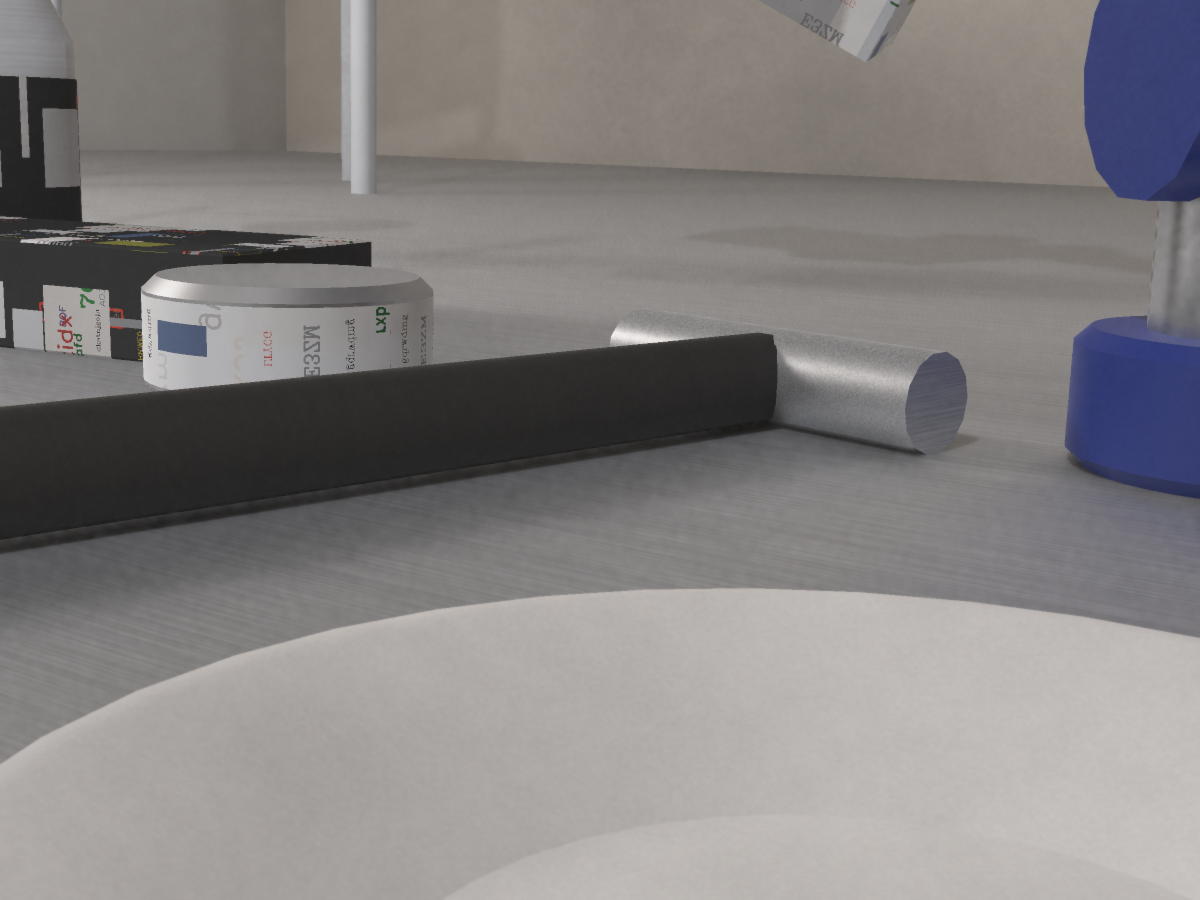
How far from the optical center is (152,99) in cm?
356.5

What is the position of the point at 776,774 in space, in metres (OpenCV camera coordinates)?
(0.021, 0.038, 0.187)

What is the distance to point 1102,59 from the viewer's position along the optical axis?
0.40m

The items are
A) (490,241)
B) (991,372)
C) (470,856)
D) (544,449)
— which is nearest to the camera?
(470,856)

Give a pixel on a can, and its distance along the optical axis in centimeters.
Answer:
[281,322], 43.4 centimeters

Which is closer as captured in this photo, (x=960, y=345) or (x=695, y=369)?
(x=695, y=369)

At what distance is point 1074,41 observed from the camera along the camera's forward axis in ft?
9.21

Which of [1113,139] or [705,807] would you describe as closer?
[705,807]

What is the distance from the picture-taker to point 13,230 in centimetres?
58.1

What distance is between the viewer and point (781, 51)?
312.8cm

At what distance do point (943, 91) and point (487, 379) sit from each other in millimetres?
2747

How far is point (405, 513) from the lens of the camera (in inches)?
13.18

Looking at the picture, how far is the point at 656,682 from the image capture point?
0.20 metres

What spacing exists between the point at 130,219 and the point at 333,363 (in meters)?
0.86

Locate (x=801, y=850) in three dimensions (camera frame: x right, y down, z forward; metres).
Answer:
(0.022, 0.044, 0.174)

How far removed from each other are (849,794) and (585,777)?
31 mm

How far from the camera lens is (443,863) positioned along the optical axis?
16.5 centimetres

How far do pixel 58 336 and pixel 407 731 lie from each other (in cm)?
40.1
